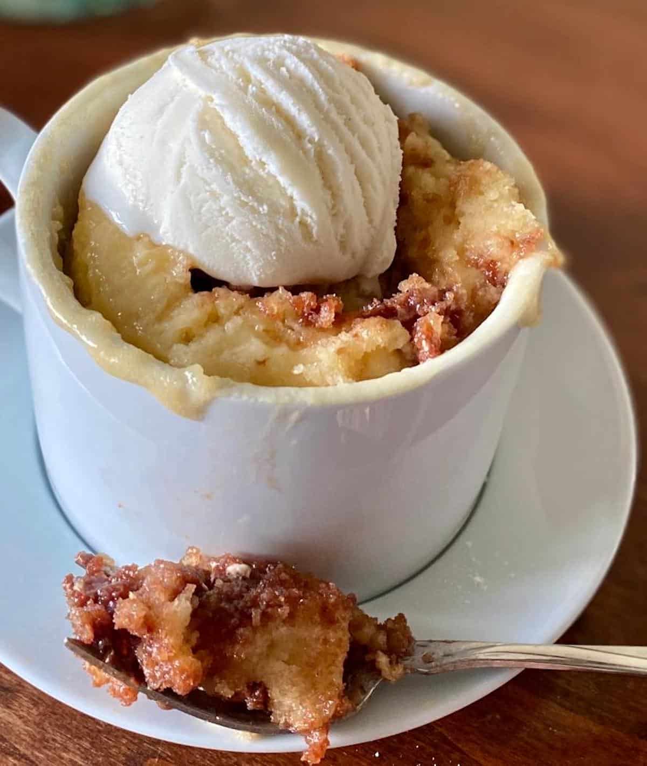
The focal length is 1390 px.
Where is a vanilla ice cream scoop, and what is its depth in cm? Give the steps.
Pixel: (256, 164)
Endpoints: (107, 136), (396, 189)
Size in pixels = sqrt((396 - 107)^2 + (189 - 136)^2) = 294 px
True size: about 4.9 cm
Distance from the camera = focal length * true size / size in pixels = 1390 * 4.9 / 294 = 23.2 cm
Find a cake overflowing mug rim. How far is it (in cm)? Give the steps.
Pixel: (193, 380)
Endpoints: (25, 253), (553, 253)
Size in pixels = 553 - 25 = 528 px
True size: about 8.5 cm
Distance from the camera = focal length * true size / size in pixels = 1390 * 8.5 / 528 = 22.4 cm
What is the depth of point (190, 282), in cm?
23.0
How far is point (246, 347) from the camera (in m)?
0.221
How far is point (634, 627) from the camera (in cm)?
26.2
